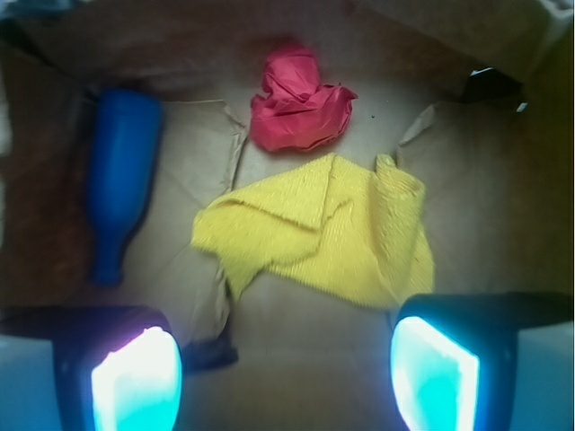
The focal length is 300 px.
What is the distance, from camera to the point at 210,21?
0.524ft

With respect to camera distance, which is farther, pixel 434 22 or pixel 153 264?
pixel 153 264

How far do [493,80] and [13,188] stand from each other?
0.281m

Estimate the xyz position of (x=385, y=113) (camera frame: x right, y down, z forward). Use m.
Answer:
(0.075, -0.070, 0.193)

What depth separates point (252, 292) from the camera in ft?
0.604

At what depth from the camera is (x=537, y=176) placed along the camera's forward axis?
14.3cm

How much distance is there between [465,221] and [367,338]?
97 mm

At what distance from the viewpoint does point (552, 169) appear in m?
0.131

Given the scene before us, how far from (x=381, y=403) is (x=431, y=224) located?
116mm

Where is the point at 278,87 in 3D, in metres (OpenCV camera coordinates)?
(0.003, -0.068, 0.152)

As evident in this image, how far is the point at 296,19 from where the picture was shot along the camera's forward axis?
0.159 metres

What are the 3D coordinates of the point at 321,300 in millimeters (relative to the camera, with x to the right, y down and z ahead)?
(30, 51, 184)

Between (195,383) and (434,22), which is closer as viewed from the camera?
(434,22)

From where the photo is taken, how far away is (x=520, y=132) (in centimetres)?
15.4

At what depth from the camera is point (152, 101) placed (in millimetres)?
183

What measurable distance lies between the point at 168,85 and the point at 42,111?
3.01 inches

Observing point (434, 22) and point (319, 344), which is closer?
point (434, 22)

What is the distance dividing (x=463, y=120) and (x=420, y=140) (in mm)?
32

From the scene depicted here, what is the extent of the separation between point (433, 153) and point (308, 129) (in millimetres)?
87

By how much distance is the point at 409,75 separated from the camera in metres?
0.184

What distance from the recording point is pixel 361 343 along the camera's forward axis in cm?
18.2
